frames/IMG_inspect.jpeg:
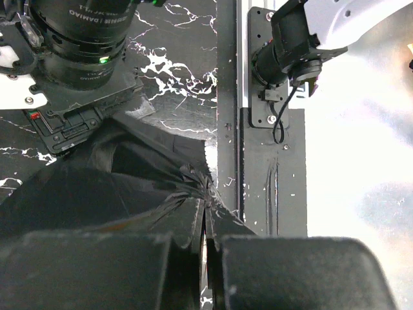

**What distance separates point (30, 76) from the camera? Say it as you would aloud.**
eighteen centimetres

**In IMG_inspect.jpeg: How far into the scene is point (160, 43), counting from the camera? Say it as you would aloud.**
thirty-seven centimetres

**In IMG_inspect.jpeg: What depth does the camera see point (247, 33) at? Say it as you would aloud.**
forty-two centimetres

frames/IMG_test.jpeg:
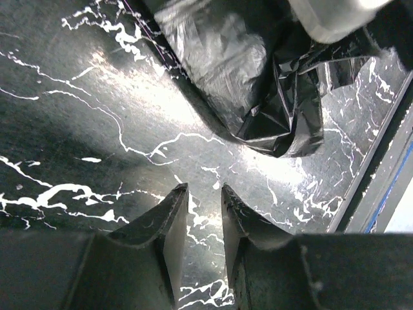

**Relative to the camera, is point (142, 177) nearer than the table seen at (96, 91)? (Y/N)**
N

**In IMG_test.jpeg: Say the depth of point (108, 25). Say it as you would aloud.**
thirteen centimetres

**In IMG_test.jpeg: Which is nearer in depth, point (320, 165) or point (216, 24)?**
point (216, 24)

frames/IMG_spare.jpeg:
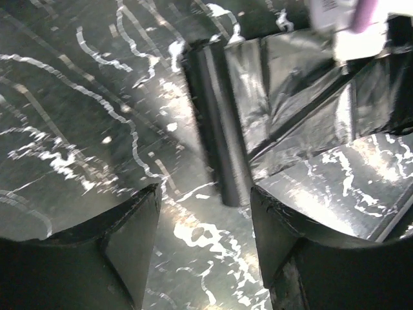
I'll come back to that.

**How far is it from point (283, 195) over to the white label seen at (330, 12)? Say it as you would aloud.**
sixteen centimetres

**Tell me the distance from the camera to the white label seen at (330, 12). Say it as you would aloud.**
twelve centimetres

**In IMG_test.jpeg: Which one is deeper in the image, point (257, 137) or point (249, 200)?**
point (249, 200)

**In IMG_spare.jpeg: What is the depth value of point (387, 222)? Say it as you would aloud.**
twenty-nine centimetres

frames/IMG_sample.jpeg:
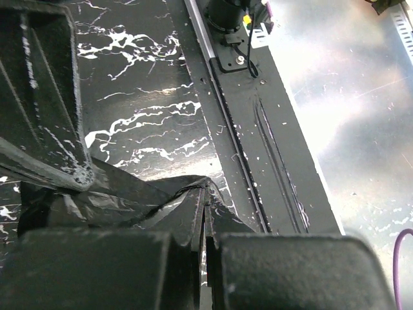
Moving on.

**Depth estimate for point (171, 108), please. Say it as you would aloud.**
thirty-nine centimetres

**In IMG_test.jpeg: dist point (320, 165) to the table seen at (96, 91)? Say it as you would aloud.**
twenty-three centimetres

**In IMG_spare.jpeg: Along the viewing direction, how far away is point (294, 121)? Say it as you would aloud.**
twenty-two centimetres

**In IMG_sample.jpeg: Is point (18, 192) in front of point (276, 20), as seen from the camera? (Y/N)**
Y

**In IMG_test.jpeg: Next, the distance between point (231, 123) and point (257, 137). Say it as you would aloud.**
two centimetres

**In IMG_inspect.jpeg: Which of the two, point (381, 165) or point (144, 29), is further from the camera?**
point (381, 165)

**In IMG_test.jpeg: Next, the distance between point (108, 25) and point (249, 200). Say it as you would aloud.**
seventeen centimetres

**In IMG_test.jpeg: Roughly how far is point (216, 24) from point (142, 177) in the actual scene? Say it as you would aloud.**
eleven centimetres

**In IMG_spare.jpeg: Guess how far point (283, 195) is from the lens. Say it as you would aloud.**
twenty-four centimetres

